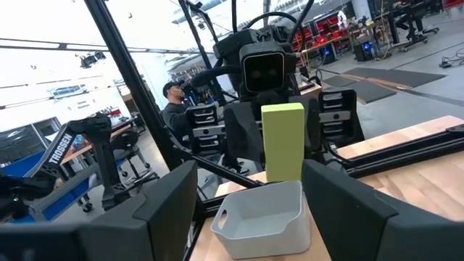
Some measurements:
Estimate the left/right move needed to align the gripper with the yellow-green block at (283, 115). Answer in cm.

right 2.6

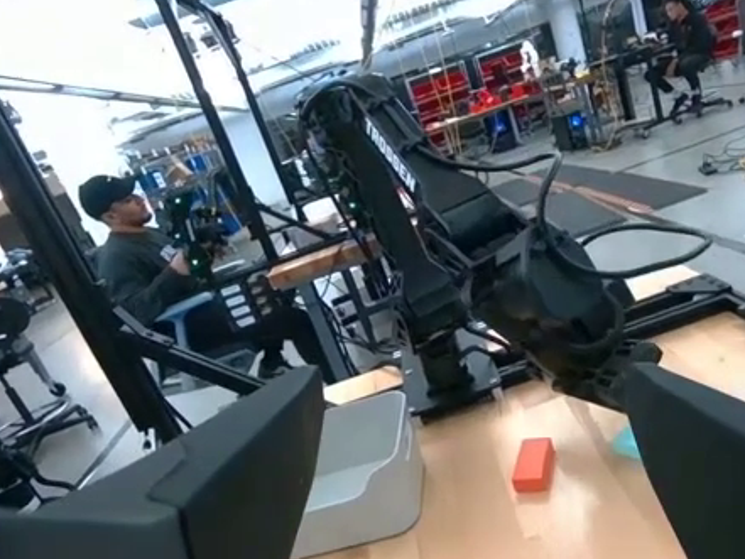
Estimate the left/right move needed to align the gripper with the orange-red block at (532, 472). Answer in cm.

right 8.3

